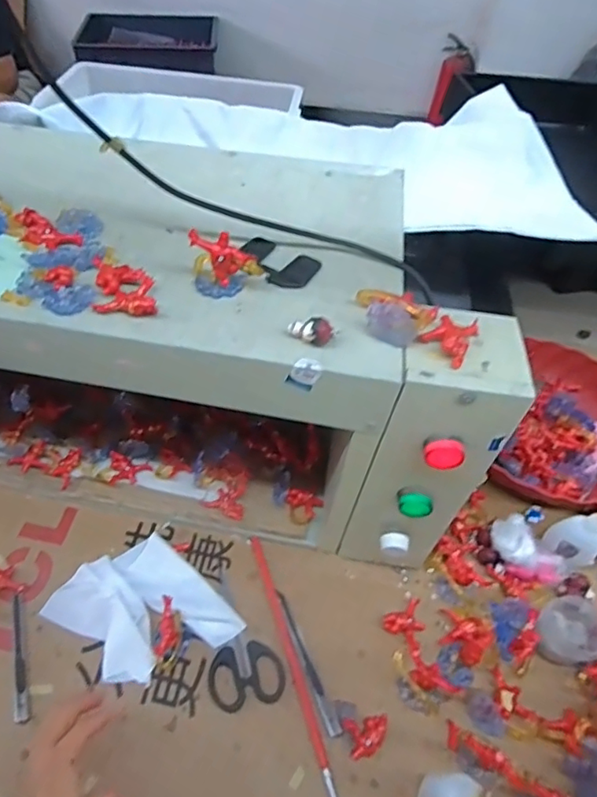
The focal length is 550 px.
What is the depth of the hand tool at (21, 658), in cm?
51.0
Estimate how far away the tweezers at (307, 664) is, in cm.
50.9
